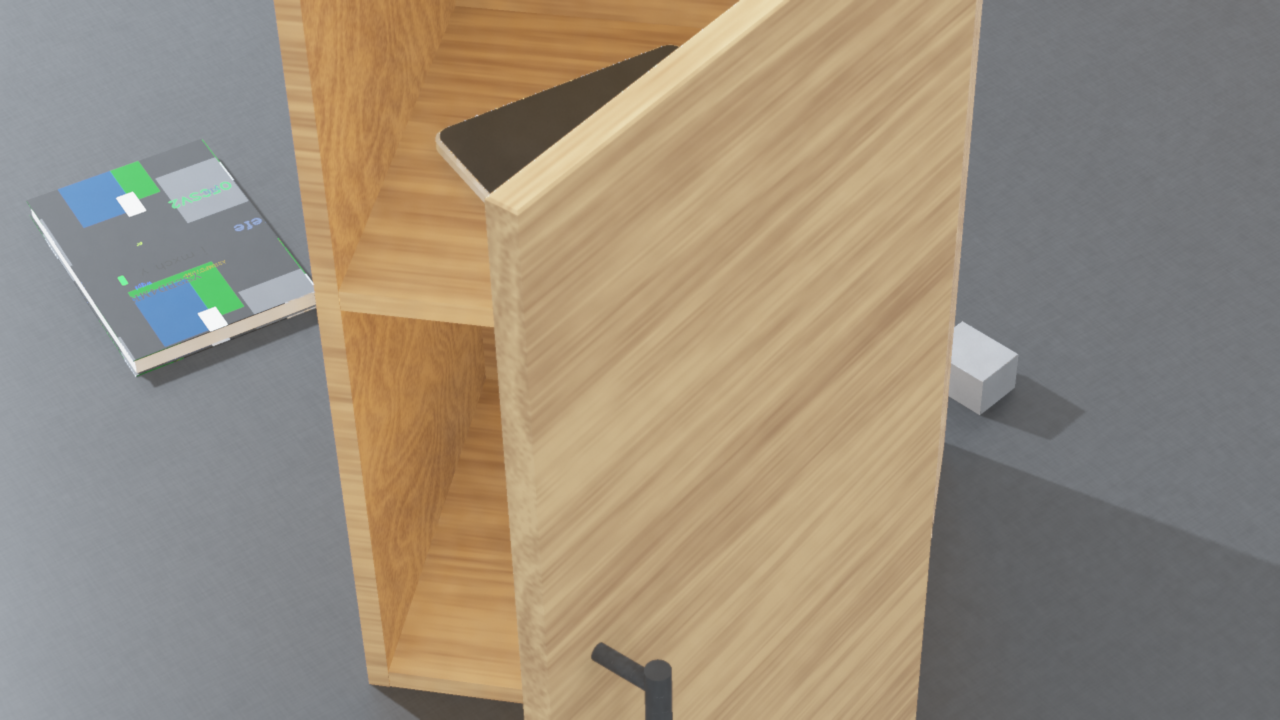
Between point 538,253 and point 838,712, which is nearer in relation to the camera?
point 538,253

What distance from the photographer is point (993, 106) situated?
1776 mm

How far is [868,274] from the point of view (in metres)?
1.048

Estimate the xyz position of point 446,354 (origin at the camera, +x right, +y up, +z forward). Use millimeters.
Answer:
(-110, 3, 1449)

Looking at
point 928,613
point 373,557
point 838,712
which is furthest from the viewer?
point 928,613

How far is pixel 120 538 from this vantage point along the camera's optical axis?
4.876 feet

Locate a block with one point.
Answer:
[980, 369]

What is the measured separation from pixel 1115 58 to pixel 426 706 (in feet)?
2.433

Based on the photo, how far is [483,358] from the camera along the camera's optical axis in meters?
1.550

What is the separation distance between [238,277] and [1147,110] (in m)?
0.635

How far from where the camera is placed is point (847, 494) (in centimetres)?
112.7

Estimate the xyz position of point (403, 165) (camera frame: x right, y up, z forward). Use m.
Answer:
(-0.118, 0.097, 1.276)

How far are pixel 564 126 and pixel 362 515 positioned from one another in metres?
0.225

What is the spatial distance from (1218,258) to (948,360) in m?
0.312

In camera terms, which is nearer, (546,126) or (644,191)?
(644,191)

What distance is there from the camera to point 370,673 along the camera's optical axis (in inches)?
54.93

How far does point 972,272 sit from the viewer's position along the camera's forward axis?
5.401 feet

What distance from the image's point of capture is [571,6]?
4.475 feet
